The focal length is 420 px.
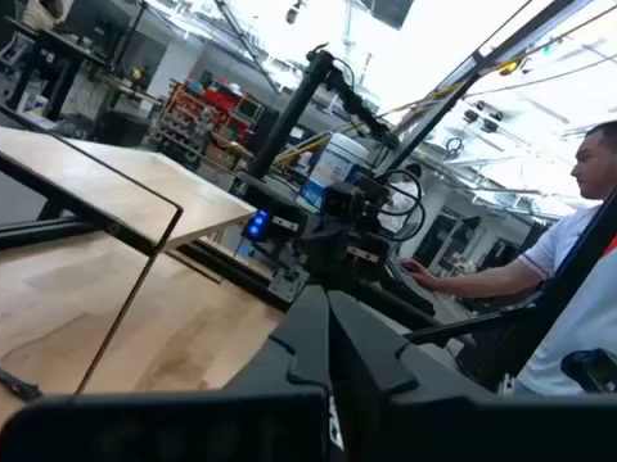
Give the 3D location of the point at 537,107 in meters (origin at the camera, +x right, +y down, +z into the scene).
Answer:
(2.302, -1.245, 4.254)

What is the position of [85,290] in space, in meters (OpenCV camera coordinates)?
(-0.311, 0.083, 0.565)

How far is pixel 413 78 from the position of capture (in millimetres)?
4226

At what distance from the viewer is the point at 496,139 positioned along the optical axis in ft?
14.361

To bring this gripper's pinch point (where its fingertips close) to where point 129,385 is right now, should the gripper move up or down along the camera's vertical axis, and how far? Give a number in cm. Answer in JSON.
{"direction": "down", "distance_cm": 15.5}

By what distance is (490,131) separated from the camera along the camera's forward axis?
4.387 meters

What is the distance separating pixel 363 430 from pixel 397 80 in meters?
4.581

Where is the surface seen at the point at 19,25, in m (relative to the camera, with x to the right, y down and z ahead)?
(-2.447, -1.749, 3.416)

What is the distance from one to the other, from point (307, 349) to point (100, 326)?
0.531 meters

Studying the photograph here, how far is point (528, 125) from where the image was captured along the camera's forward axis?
168.35 inches

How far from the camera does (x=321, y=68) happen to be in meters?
1.095

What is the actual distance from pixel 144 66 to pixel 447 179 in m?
3.343

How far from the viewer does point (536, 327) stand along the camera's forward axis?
2.449 ft

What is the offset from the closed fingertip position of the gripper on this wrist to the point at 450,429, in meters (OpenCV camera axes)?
(0.009, 0.000, -0.067)

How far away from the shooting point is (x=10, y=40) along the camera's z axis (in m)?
3.455

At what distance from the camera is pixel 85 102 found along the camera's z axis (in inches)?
143.17

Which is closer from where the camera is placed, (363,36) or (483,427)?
(483,427)

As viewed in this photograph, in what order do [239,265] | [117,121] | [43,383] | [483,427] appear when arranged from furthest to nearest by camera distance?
[117,121] → [239,265] → [43,383] → [483,427]

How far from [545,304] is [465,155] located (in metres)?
4.016

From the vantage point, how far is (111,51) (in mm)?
3760

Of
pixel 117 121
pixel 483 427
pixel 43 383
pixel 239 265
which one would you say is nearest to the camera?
pixel 483 427

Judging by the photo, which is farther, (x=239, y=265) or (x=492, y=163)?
(x=492, y=163)

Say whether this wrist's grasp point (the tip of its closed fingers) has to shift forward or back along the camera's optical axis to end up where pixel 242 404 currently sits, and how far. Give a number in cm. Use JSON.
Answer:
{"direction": "back", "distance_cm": 7.4}

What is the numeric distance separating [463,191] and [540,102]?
1120mm

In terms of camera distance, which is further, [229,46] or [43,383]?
[229,46]

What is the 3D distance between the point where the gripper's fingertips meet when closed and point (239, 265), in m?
0.817

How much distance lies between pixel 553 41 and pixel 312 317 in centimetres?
437.2
